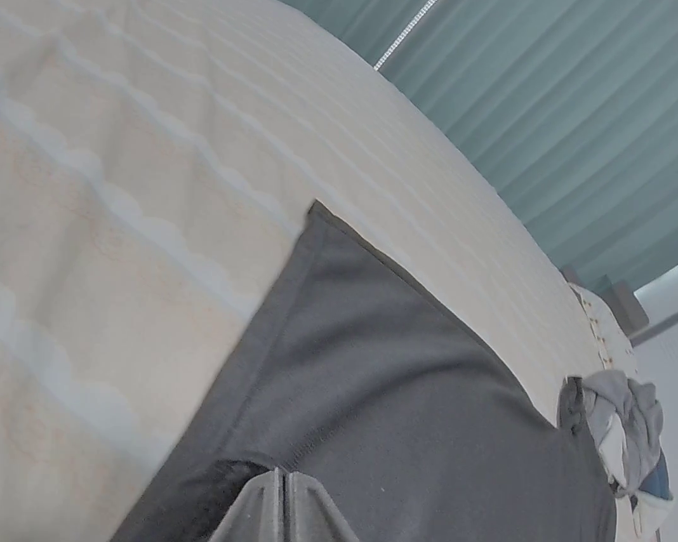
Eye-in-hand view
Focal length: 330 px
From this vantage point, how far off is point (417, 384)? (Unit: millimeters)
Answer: roughly 196 millimetres
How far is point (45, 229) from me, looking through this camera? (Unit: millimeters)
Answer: roughly 101 millimetres
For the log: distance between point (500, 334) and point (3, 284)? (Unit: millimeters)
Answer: roughly 419 millimetres
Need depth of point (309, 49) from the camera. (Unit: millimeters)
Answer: roughly 607 millimetres
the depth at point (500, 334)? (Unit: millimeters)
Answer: roughly 360 millimetres
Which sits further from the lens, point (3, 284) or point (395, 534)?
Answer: point (395, 534)
